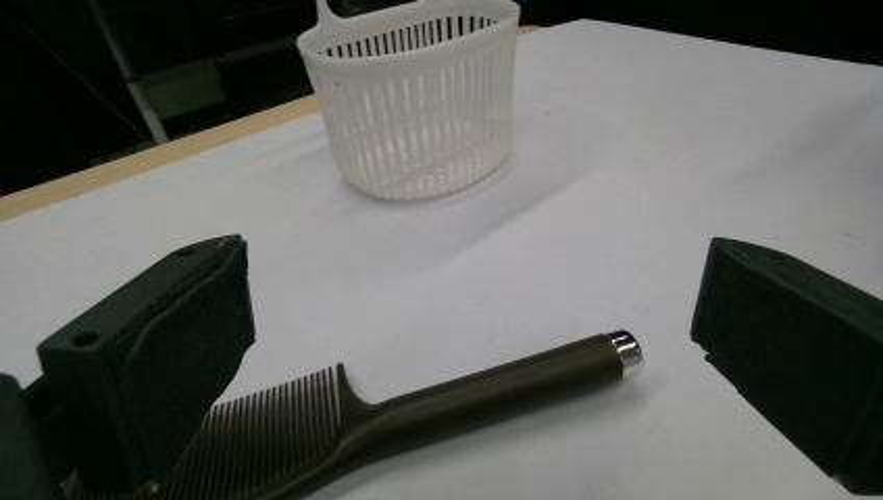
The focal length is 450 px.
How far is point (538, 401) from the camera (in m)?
0.168
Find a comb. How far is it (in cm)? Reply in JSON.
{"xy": [284, 438], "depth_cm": 16.7}
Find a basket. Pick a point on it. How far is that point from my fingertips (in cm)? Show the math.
Where the fingertips would meet: pixel (482, 258), depth: about 11.2 cm
Basket: pixel (409, 63), depth: about 22.7 cm
Forward = object depth - fingertip depth = 22.7 - 11.2 = 11.5 cm
Right of the fingertips: about -2.6 cm
Down from the fingertips: about -9.6 cm
Straight-line distance = sqrt(forward^2 + right^2 + down^2) = sqrt(11.5^2 + (-2.6)^2 + (-9.6)^2) = 15.2 cm
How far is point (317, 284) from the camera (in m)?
0.238
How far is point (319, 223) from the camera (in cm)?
27.9
